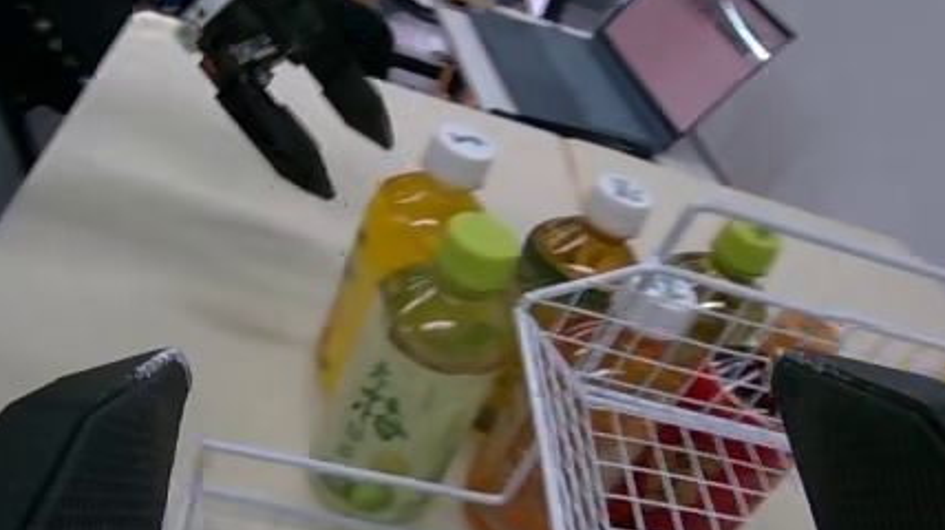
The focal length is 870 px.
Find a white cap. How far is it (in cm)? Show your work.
Position in the image: (455, 153)
Edges: (429, 141), (487, 170)
Size in pixels = √((487 − 429)² + (170 − 141)²) = 65 px
Physical size ≈ 2.8 cm
Depth = focal length × physical size ÷ size in pixels = 870 × 2.8 ÷ 65 = 37.5 cm
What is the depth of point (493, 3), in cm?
133.4
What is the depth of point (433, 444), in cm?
36.2
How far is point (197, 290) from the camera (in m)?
0.478
